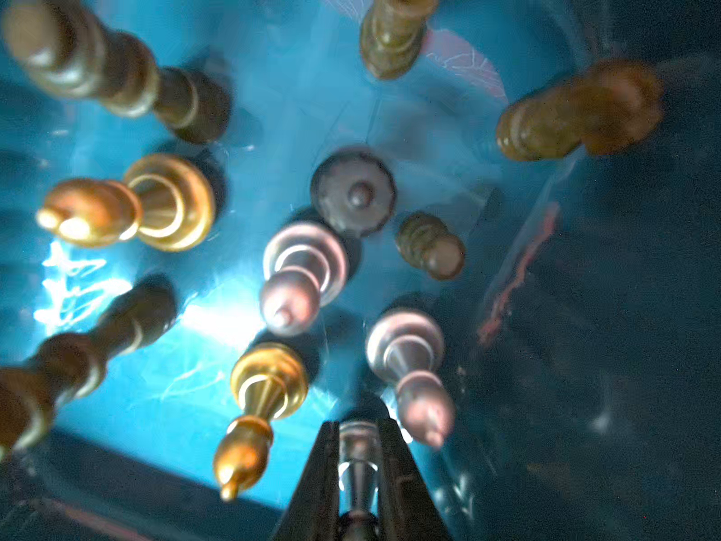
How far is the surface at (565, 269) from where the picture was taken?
approximately 9.0 centimeters
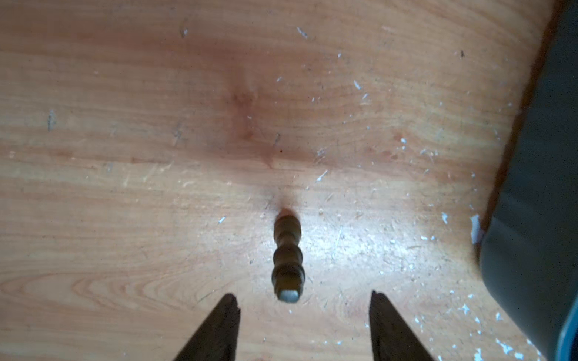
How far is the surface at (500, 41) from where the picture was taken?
approximately 12.9 centimeters
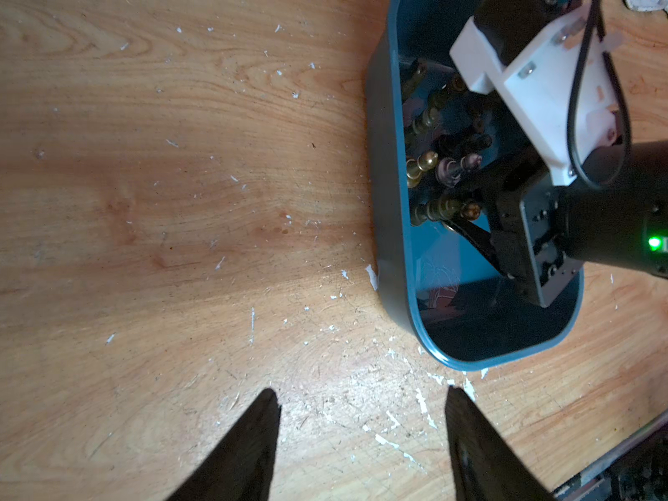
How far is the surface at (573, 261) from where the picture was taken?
approximately 14.7 centimeters
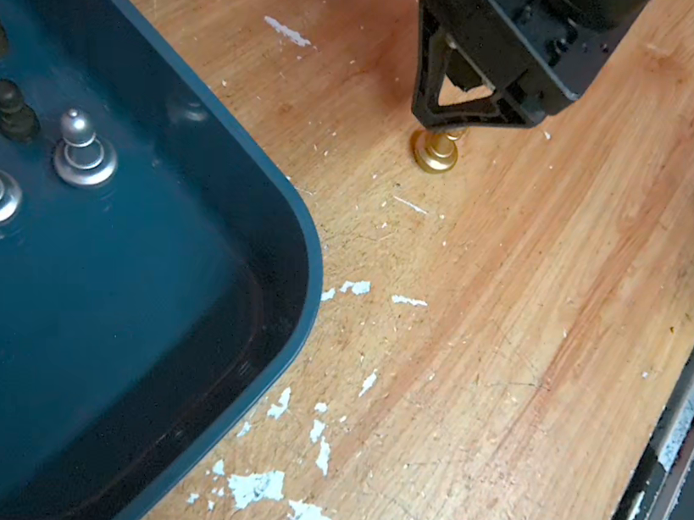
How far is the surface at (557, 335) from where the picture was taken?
approximately 30.8 centimeters
